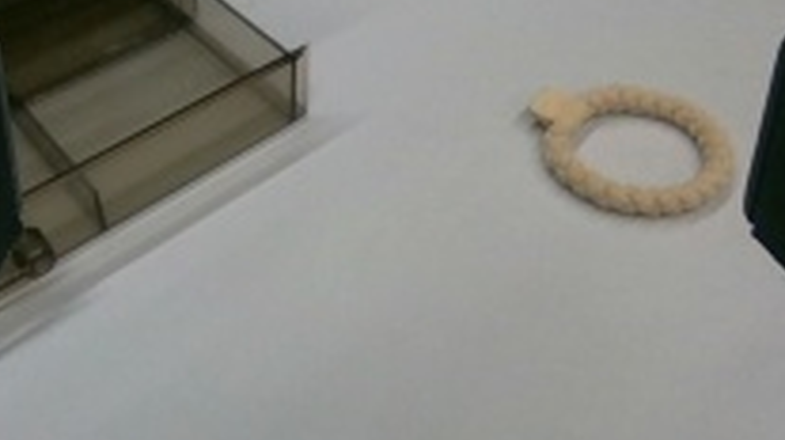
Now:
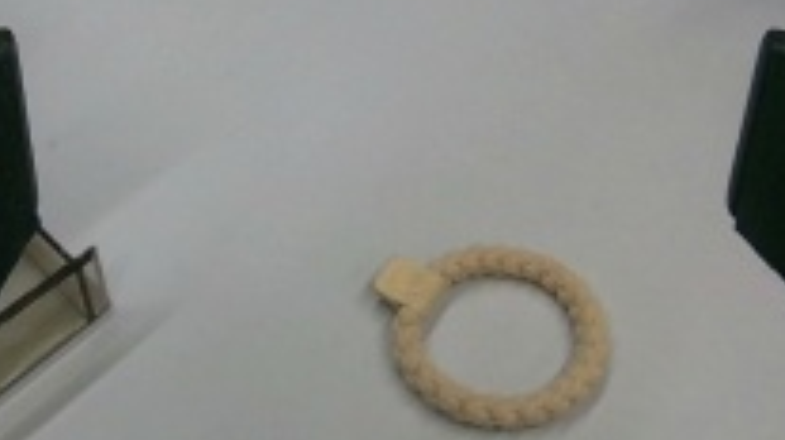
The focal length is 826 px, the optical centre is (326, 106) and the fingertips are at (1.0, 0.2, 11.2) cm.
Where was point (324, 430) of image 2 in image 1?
[487, 205]
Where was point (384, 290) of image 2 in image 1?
[538, 111]
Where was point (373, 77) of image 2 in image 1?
out of view
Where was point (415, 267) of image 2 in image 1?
[565, 96]
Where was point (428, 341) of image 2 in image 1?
[576, 150]
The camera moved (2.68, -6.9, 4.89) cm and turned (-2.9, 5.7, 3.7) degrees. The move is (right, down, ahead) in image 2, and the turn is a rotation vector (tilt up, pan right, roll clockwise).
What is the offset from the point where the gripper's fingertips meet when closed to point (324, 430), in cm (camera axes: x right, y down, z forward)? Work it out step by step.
Match in image 1: (487, 205)
Lens distortion: small
Corrected for the turn = (487, 205) rotated by (2.9, -5.7, -3.7) degrees = (407, 154)
Disparity in y = 154 - 430 = -276 px
Pixels from centre = 154 - 106 = 48 px
Depth = (focal length * move down - pixels from centre * move ahead) / disparity = (826 * (-6.9) - 48 * 4.89) / (-276) = (-5699.4 - 234.72) / (-276) = -5934.12 / (-276) = 21.5 cm
Right of the camera = (x - centre x) * depth / focal length = (324 - 326) * 21.5 / 826 = -0.1 cm
Down from the camera = (y - centre y) * depth / focal length = (430 - 106) * 21.5 / 826 = 8.4 cm
From the fingertips = (right, down, depth) - fingertips = (-0.1, 8.4, 21.5) - (1.0, 0.2, 11.2) = (-1.1, 8.2, 10.3) cm
Is that point where the fingertips would close? no
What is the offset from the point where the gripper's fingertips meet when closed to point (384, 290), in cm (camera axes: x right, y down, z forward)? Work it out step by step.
Match in image 1: (538, 111)
Lens distortion: small
Corrected for the turn = (538, 111) rotated by (2.9, -5.7, -3.7) degrees = (451, 59)
Disparity in y = 59 - 290 = -231 px
Pixels from centre = 59 - 106 = -47 px
Depth = (focal length * move down - pixels from centre * move ahead) / disparity = (826 * (-6.9) - (-47) * 4.89) / (-231) = (-5699.4 - (-229.83)) / (-231) = -5469.57 / (-231) = 23.7 cm
Right of the camera = (x - centre x) * depth / focal length = (384 - 326) * 23.7 / 826 = 1.7 cm
Down from the camera = (y - centre y) * depth / focal length = (290 - 106) * 23.7 / 826 = 5.3 cm
From the fingertips = (right, down, depth) - fingertips = (1.7, 5.3, 23.7) - (1.0, 0.2, 11.2) = (0.7, 5.1, 12.5) cm
Is that point where the fingertips would close? no
